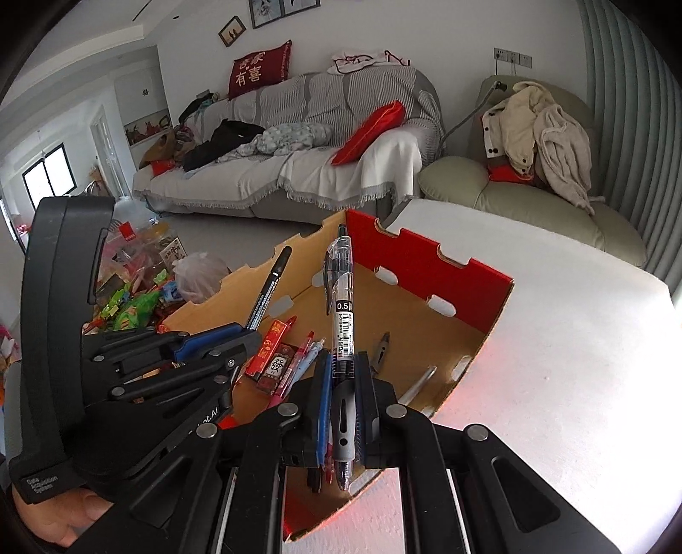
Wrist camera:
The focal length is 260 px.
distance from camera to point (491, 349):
269 mm.
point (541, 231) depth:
430 mm.
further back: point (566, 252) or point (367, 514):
Point (566, 252).
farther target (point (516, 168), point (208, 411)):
Point (516, 168).
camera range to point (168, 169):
1909 mm.
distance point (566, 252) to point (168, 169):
2845 mm.
